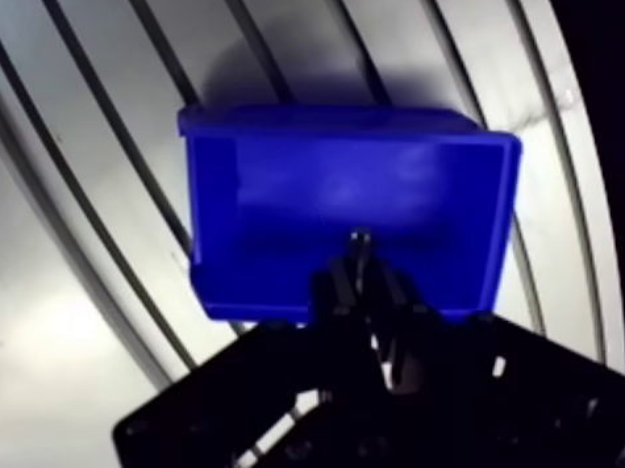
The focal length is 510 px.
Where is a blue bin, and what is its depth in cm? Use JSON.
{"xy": [309, 171], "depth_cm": 30.1}
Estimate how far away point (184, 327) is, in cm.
35.3
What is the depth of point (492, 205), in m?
0.234
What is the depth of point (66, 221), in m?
0.331
